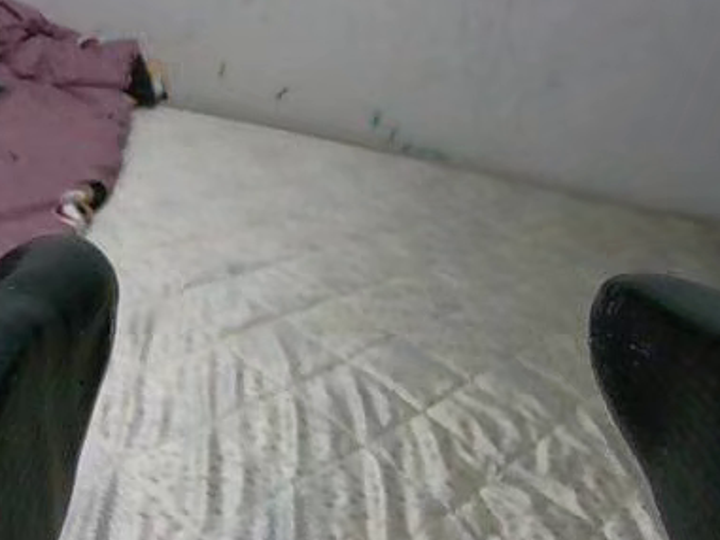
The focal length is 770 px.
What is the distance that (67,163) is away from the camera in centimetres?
95.7

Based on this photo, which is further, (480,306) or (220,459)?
(480,306)

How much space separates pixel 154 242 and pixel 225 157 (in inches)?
12.85

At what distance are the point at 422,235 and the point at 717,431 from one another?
41.91 inches

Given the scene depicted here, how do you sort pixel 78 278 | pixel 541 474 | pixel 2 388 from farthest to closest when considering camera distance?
pixel 541 474 → pixel 78 278 → pixel 2 388

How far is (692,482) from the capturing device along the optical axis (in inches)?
3.29

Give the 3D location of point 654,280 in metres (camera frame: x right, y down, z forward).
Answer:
(0.037, 0.001, 0.098)

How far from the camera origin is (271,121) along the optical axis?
4.595 feet

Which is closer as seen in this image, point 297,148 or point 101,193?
point 101,193

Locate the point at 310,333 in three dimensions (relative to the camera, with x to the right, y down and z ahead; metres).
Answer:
(-0.054, 0.068, 0.825)

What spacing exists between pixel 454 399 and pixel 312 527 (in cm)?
25.0

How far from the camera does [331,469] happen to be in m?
0.654

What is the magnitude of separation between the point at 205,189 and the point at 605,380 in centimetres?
101.0

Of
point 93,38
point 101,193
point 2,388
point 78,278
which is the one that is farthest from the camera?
point 93,38

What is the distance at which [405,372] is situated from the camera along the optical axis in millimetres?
810

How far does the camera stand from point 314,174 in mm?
1238

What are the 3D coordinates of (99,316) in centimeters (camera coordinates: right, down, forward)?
(-3.3, 0.6, 9.4)

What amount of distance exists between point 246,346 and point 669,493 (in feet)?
2.301

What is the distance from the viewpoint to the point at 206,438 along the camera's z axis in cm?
64.0

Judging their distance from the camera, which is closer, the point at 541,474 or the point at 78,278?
the point at 78,278

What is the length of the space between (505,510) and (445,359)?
0.709 feet

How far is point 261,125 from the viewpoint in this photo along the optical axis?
1381 mm

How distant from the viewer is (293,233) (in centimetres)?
102.8
